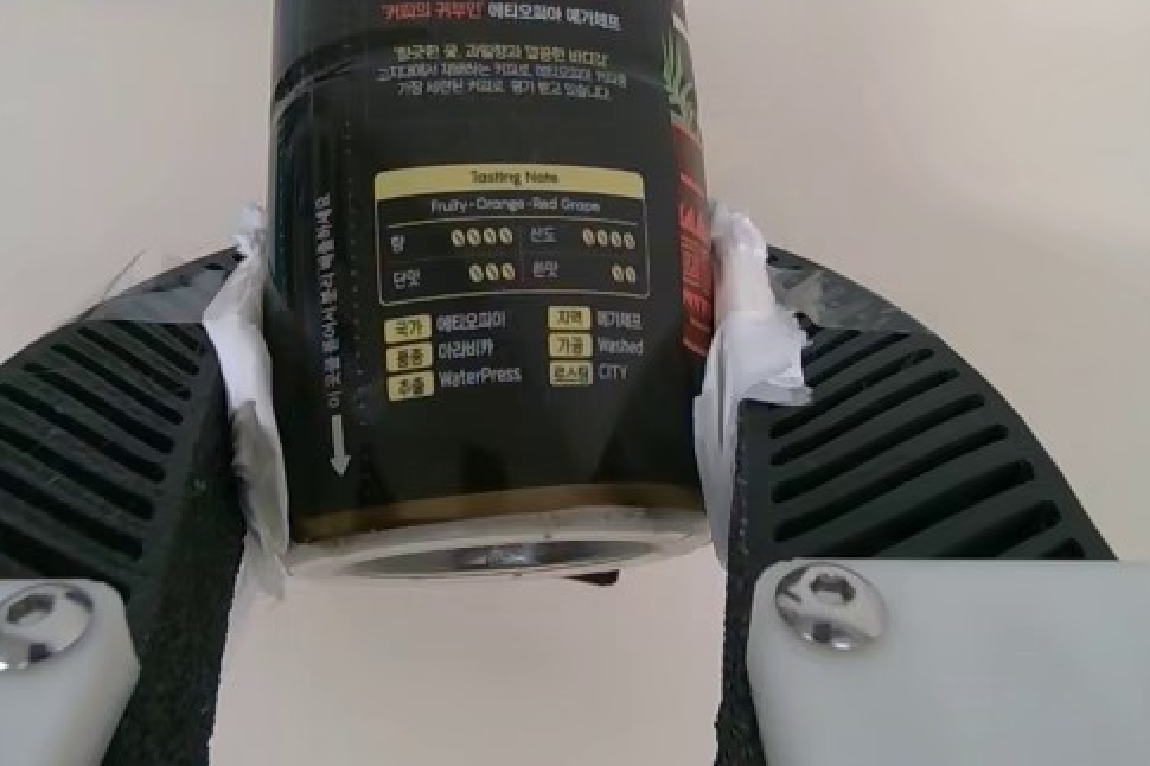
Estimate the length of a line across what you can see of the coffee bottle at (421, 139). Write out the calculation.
Actual size ~ 5.0 cm
Edges: (271, 139), (698, 139)
Apparent size = 698 - 271 = 427 px
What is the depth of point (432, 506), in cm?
9.1
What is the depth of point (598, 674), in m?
0.193
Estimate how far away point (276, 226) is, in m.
0.106
